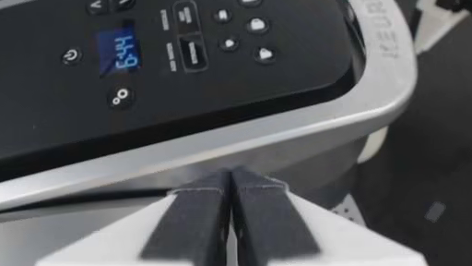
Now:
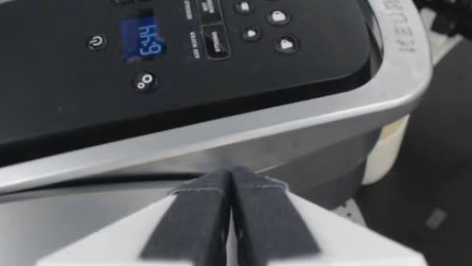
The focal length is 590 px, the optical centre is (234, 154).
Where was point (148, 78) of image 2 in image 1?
[124, 92]
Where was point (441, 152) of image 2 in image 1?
[438, 144]
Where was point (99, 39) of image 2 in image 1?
[73, 53]
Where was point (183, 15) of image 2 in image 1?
[160, 25]
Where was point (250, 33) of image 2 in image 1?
[228, 43]
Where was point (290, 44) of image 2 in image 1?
[270, 54]
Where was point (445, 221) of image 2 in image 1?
[445, 214]
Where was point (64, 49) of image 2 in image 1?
[39, 64]
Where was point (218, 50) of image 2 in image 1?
[195, 61]
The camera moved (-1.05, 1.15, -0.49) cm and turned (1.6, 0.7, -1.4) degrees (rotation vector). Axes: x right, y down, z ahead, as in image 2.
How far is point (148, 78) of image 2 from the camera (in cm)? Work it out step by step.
In image 1: (124, 92)
Lens distortion: small
With the camera's turn undone = (124, 92) rotated by (-1.6, -0.7, 1.4) degrees = (118, 106)
Disparity in x = 118 - 148 = -30 px
Pixels from centre = 118 - 234 = -116 px
Depth = (focal length · move right - pixels from centre · move ahead) / disparity = (590 · (-1.05) - (-116) · (-0.49)) / (-30) = (-619.5 - 56.84) / (-30) = -676.34 / (-30) = 22.5 cm
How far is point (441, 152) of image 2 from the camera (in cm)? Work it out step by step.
In image 1: (438, 144)
Lens distortion: small
With the camera's turn undone = (438, 144) rotated by (-1.6, -0.7, 1.4) degrees = (430, 165)
Disparity in y = 165 - 152 = 13 px
Pixels from centre = 165 - 154 = 11 px
Depth = (focal length · move down - pixels from centre · move ahead) / disparity = (590 · 1.15 - 11 · (-0.49)) / 13 = (678.5 - (-5.39)) / 13 = 683.89 / 13 = 52.6 cm
